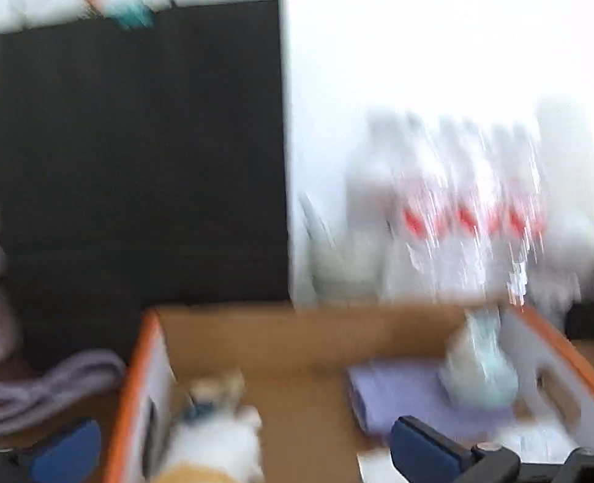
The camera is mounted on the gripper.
Looking at this photo, is the spot at pixel 591,347 farther from the camera than the spot at pixel 78,241? Return a boolean.
True
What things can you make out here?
Cardboard box, purple cloth, white plush-like item, clear bottles, black panel, gripper tips
What's the range from the camera to the cardboard box at 150,382? Measure in millimeters. Digits only.
295
Range to the pale green plastic bag at 481,369? Measure in millimeters. Digits only.
330
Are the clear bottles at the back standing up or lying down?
The clear bottles are standing upright.
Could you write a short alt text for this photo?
A blurry view of an open cardboard box holding a few soft items, with clear plastic bottles behind it.
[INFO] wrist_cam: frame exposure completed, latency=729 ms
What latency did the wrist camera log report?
The log reported a latency of 729 ms.
